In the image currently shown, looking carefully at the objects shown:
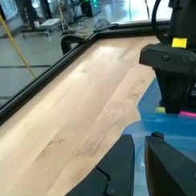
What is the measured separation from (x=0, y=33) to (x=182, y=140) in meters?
5.498

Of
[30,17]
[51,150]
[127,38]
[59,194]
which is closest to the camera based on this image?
[59,194]

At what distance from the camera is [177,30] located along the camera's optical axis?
0.928 ft

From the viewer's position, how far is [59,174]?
31.2 centimetres

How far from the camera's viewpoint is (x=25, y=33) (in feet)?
16.104

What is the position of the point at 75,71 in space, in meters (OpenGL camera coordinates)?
(-0.051, 0.058, -0.587)

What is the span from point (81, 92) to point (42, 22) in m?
4.373

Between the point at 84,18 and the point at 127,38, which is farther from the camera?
the point at 84,18

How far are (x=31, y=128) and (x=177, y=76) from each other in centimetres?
24.0

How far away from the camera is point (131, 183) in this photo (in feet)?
0.224

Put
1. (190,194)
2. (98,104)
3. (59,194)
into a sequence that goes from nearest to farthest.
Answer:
(190,194), (59,194), (98,104)

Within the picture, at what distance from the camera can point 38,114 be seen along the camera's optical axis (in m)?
0.452

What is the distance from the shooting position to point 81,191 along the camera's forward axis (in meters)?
0.062

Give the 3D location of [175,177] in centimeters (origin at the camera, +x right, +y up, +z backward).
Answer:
(2.1, -2.1, -6.8)

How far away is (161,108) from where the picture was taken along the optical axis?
35.0 centimetres

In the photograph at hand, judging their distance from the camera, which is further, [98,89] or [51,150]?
[98,89]

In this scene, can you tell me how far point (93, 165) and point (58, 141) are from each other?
0.078 m

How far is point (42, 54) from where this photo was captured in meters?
3.602

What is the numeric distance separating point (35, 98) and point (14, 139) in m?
0.127

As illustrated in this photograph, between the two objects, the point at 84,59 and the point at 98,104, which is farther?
the point at 84,59

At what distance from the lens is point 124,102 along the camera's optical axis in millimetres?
427

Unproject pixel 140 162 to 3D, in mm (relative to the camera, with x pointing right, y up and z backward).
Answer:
(48, -73, -294)

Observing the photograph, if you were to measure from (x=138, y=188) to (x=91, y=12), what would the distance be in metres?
4.778
